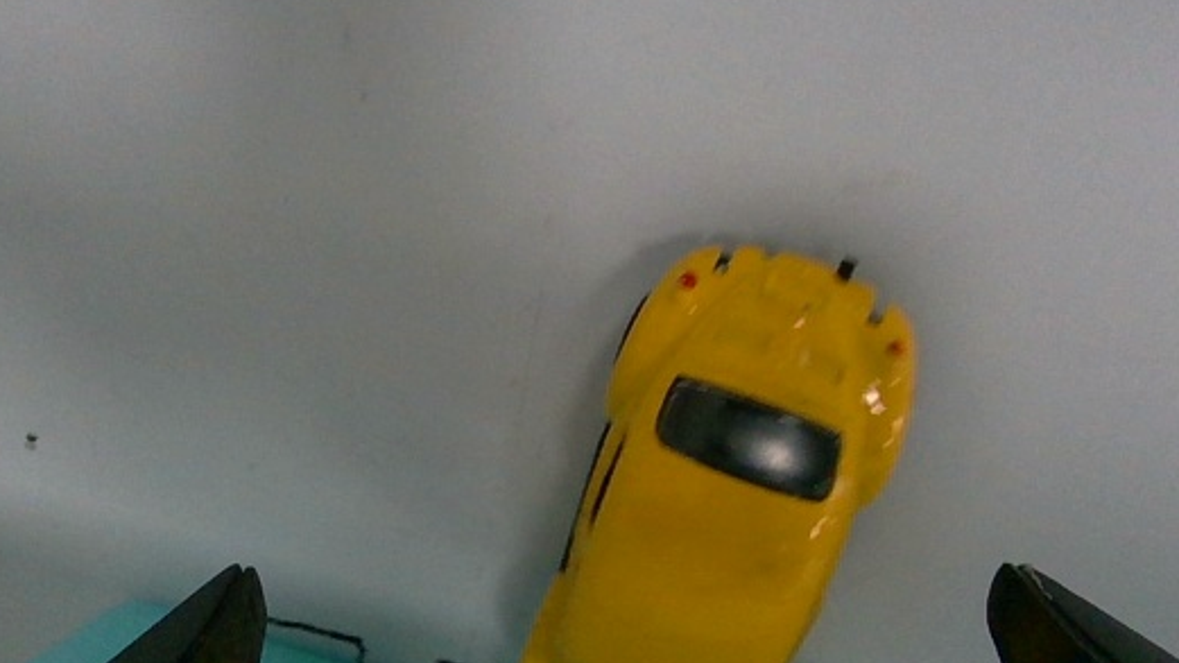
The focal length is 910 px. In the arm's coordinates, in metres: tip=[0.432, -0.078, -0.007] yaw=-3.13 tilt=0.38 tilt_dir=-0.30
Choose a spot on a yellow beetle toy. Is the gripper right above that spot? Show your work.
Yellow beetle toy: pixel (725, 530)
Going straight down, the gripper lands at: (665, 462)
Error right in the image ≈ 0.010 m
Error up in the image ≈ -0.007 m
Image right, in the arm's axes = (cos(yaw), sin(yaw)) = (cos(-3.13), sin(-3.13)) = (-1.000, -0.012)
Image up, in the arm's axes = (-sin(yaw), cos(yaw)) = (0.012, -1.000)
Move = error right × image right + error up × image up = 0.010 × (-1.000, -0.012) + (-0.007) × (0.012, -1.000) = (-0.010, 0.007) m
Goal = tip + move = (0.432, -0.078) + (-0.010, 0.007) = (0.422, -0.071) m
Distance to move = √((-0.010)² + 0.007²) = 0.012 m
Lined up (within 0.02 m)? 0.012 < 0.02, so yes
